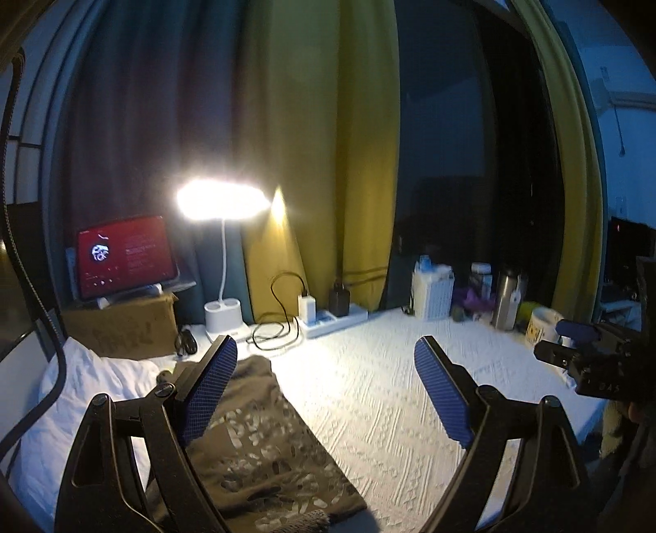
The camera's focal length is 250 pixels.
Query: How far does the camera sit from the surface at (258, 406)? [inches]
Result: 13.1
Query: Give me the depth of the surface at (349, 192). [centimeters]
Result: 57.9
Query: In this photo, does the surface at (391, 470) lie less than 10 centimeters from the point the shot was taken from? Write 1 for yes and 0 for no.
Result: 0
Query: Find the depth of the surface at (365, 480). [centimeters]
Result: 23.1
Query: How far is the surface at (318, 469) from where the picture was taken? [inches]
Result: 9.4
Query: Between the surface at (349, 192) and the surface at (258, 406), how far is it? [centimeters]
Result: 48.7
